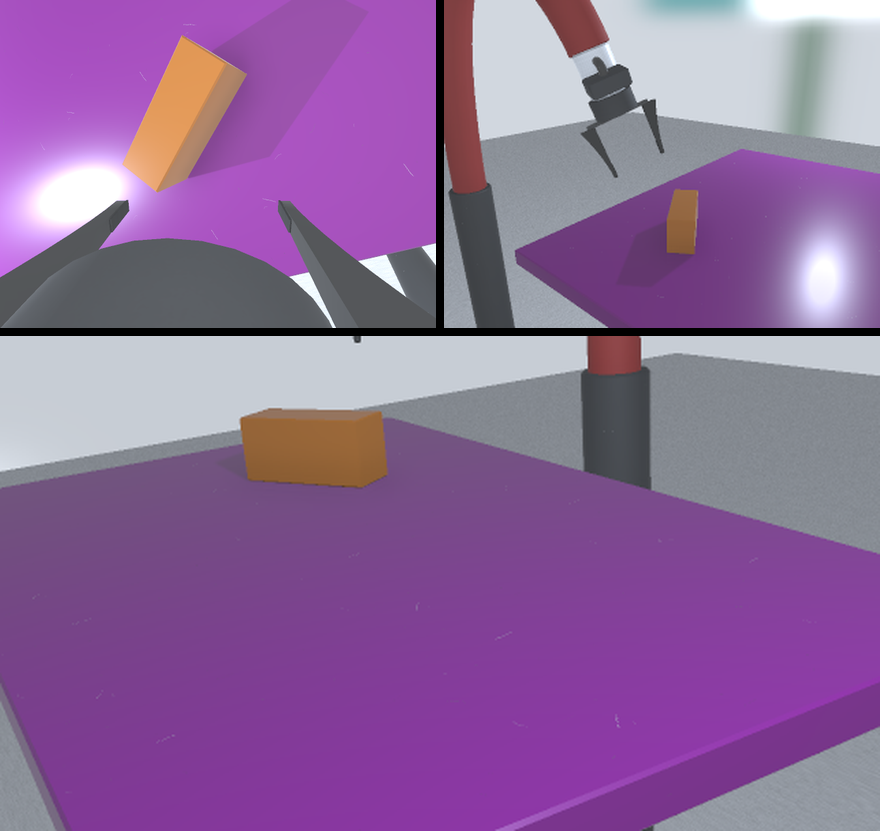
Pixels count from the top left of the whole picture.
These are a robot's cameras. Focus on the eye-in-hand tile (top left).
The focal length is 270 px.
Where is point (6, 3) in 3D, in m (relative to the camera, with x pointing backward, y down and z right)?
(-0.367, -0.222, -0.292)

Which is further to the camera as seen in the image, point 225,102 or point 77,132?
point 77,132

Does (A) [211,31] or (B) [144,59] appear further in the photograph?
(B) [144,59]

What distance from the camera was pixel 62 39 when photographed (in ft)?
1.124

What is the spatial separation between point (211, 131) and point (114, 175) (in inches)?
6.05

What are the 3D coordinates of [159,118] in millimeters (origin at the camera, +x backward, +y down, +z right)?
(-237, -40, -52)

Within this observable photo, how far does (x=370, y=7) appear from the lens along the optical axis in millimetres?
221

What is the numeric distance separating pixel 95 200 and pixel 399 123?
0.364 metres

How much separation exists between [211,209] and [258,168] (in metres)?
0.073

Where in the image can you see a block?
(182, 115)

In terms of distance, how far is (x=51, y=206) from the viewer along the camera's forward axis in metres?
0.402

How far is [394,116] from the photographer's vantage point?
0.227 meters

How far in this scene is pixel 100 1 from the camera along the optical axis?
0.313 meters

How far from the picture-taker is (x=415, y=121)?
222 mm

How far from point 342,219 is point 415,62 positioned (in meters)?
0.147

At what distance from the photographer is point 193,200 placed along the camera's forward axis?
31.1cm

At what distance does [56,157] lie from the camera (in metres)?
0.381

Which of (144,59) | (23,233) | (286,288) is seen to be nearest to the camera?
(286,288)
